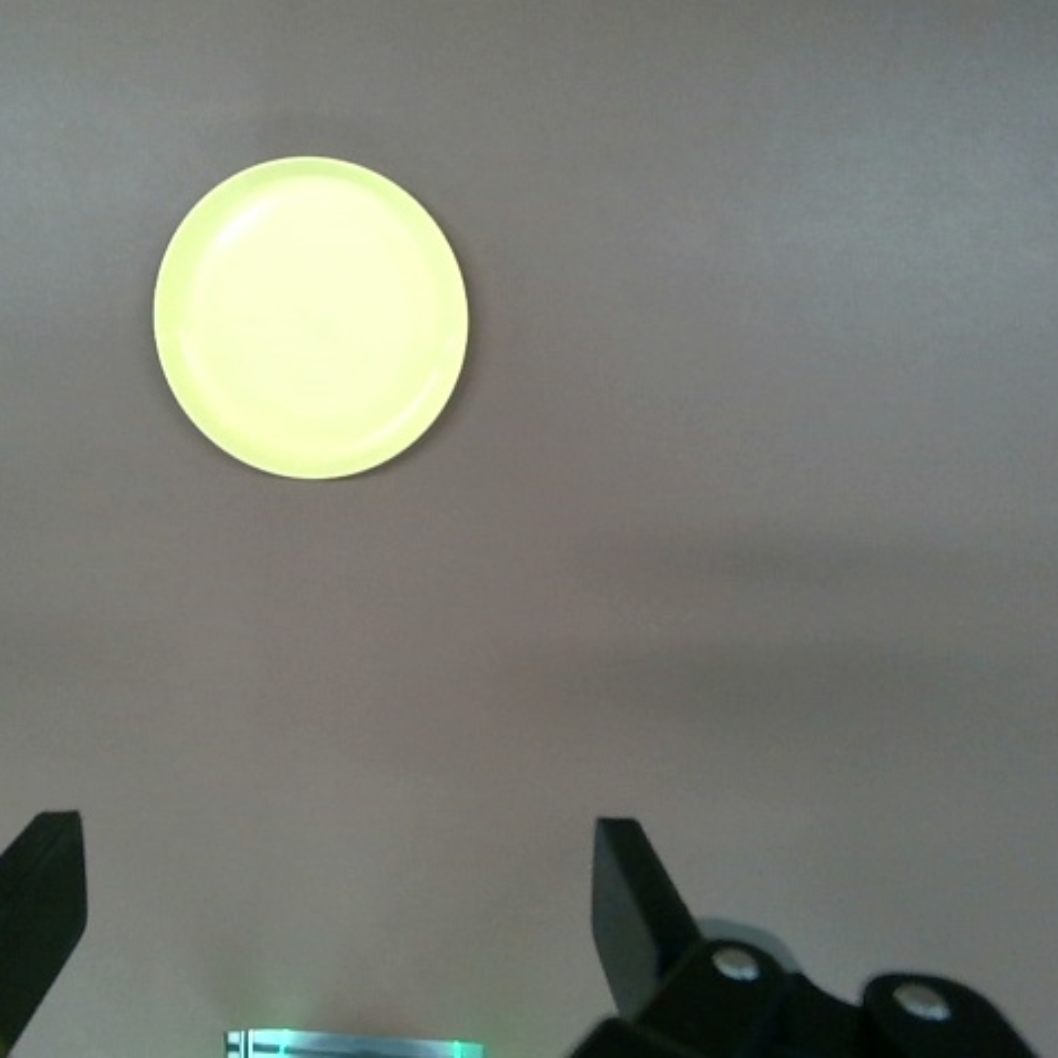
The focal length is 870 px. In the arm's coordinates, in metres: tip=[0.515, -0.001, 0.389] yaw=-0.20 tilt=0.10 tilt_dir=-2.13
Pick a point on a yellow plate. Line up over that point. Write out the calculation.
Yellow plate: pixel (312, 318)
Going straight down, the gripper lands at: (403, 493)
Gap right in the image ≈ -0.054 m
Gap up in the image ≈ 0.106 m
Image right, in the arm's axes = (cos(yaw), sin(yaw)) = (cos(-0.20), sin(-0.20)) = (0.980, -0.199)
Image up, in the arm's axes = (-sin(yaw), cos(yaw)) = (0.199, 0.980)
Move = gap right · image right + gap up · image up = -0.054 · (0.980, -0.199) + 0.106 · (0.199, 0.980) = (-0.032, 0.115) m
Target = tip + move = (0.515, -0.001) + (-0.032, 0.115) = (0.483, 0.114) m
Length of the move = √((-0.032)² + 0.115²) = 0.119 m
Already lined up (within 0.02 m)? 0.119 ≥ 0.02, so no
